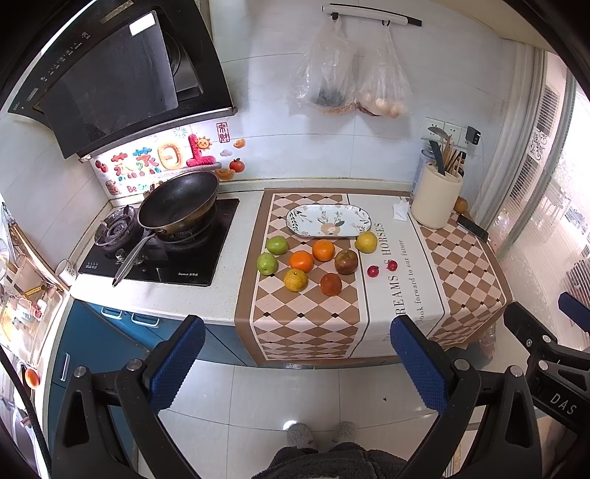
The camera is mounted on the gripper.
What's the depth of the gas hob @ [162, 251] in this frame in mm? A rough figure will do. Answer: 688 mm
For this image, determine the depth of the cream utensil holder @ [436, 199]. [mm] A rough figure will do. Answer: 636 mm
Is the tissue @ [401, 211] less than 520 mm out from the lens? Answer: no
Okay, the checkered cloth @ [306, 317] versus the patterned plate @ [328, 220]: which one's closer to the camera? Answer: the checkered cloth
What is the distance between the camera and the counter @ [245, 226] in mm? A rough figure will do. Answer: 754 mm
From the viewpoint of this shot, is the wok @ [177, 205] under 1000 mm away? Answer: yes
